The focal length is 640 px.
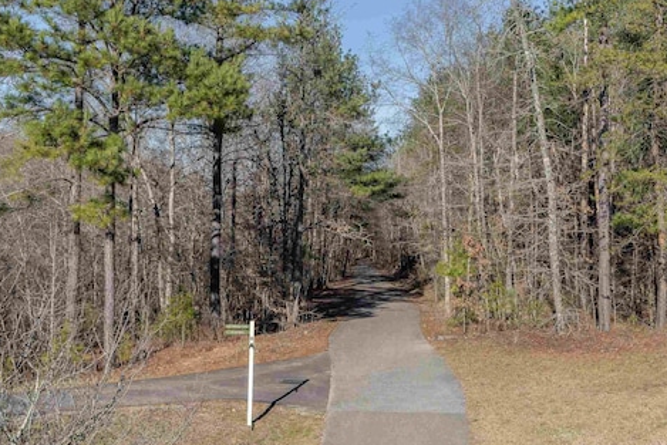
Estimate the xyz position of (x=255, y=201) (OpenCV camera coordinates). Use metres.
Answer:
(-3.48, -0.96, 28.48)

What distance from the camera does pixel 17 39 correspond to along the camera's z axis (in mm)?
13399

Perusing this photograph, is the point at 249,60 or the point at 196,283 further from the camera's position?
the point at 196,283

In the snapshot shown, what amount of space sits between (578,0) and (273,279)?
53.7 ft

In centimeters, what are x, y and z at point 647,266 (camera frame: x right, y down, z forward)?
(1126, 156, 2324)

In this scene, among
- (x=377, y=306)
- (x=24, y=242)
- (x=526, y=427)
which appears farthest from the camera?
(x=377, y=306)

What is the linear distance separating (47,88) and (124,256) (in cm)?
1276

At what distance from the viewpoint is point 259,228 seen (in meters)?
23.6

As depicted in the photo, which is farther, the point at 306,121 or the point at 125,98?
the point at 306,121

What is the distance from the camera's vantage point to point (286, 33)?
56.5ft

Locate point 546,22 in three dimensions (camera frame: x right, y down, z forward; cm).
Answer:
(587, -552, 1745)

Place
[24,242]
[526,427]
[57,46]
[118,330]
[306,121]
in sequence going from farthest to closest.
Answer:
[306,121] → [24,242] → [57,46] → [526,427] → [118,330]

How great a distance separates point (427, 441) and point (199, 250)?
57.9ft

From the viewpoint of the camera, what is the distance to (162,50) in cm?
1447

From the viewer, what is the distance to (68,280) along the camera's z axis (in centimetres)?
1437

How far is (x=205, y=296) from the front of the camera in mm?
25482

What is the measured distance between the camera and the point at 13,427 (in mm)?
4529

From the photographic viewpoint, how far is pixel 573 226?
69.7ft

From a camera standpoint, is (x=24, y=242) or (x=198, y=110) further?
(x=24, y=242)

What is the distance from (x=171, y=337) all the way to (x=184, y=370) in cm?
363

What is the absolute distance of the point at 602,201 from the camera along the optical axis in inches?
676

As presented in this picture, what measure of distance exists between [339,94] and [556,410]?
16985 millimetres

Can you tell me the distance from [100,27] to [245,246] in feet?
51.1
